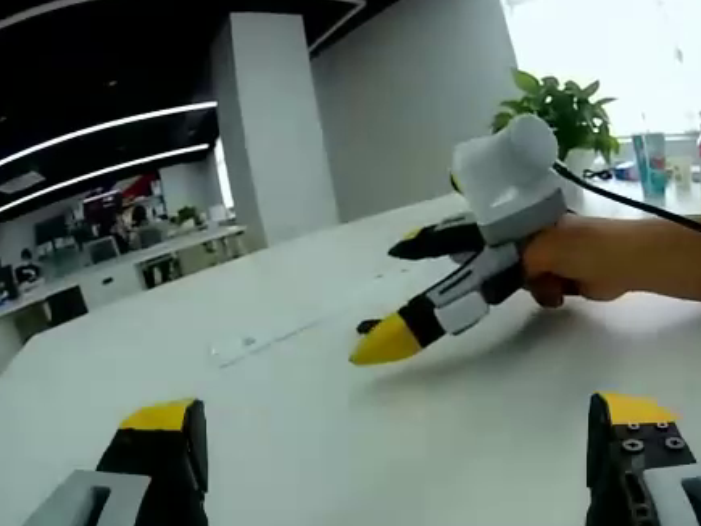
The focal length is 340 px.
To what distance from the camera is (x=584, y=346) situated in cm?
20.1

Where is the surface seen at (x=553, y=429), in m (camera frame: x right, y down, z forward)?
(0.105, 0.092, 0.143)

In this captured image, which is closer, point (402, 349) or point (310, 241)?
point (402, 349)

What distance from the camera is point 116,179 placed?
413.9 centimetres

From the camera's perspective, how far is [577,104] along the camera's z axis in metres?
0.68

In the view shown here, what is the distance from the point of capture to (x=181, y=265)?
12.039 feet

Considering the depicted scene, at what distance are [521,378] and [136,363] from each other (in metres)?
0.39

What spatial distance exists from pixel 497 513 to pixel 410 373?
134 millimetres

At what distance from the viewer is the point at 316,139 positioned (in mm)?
2653

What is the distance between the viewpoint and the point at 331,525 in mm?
125

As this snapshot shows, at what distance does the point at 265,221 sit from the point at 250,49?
4.652 feet

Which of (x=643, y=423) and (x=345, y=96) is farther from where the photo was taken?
(x=345, y=96)

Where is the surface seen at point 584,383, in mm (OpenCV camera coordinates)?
(143, 78, 167)

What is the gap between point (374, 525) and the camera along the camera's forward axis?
0.396 feet

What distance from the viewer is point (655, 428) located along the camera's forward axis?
0.06m

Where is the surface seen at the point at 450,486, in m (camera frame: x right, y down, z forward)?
(0.044, 0.108, 0.133)

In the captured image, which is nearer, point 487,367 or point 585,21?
point 487,367

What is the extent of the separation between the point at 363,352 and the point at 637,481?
7.32 inches

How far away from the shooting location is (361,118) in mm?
3102

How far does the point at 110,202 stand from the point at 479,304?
5.32 m

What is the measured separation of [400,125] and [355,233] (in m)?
2.25

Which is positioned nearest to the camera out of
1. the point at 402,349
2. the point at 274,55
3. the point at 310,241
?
the point at 402,349

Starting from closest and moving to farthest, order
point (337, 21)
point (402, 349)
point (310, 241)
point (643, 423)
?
1. point (643, 423)
2. point (402, 349)
3. point (310, 241)
4. point (337, 21)
